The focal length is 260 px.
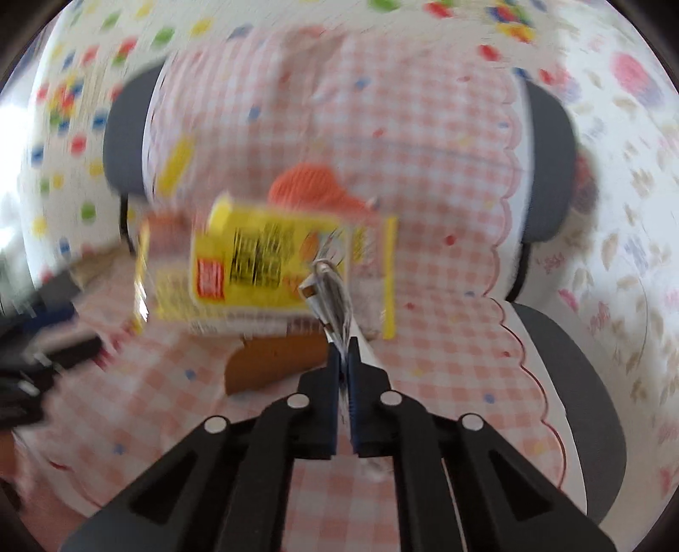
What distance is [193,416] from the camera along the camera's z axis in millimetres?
145

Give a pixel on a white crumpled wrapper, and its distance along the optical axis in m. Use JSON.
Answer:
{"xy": [332, 293], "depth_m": 0.117}

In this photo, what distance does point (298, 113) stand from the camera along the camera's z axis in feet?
0.85

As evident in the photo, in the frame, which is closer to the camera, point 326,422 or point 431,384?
point 326,422

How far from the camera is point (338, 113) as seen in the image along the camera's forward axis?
26.3 cm

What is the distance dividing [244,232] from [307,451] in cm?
16.2

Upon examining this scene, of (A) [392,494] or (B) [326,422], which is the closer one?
(B) [326,422]

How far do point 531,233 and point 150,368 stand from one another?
1.538 ft

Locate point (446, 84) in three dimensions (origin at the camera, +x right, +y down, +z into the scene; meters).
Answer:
(0.139, -0.261, 0.242)

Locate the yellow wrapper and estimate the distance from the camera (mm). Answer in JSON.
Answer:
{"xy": [259, 263], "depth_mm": 192}

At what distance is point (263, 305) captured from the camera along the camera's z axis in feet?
0.64

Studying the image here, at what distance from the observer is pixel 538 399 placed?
17.8cm

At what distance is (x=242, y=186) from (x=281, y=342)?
0.22m

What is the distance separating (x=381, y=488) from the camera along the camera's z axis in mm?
125

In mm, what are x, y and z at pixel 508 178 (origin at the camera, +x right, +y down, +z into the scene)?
(225, -143, 271)

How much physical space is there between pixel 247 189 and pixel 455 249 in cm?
28.9

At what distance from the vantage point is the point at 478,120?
0.25 metres

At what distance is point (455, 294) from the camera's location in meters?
0.33
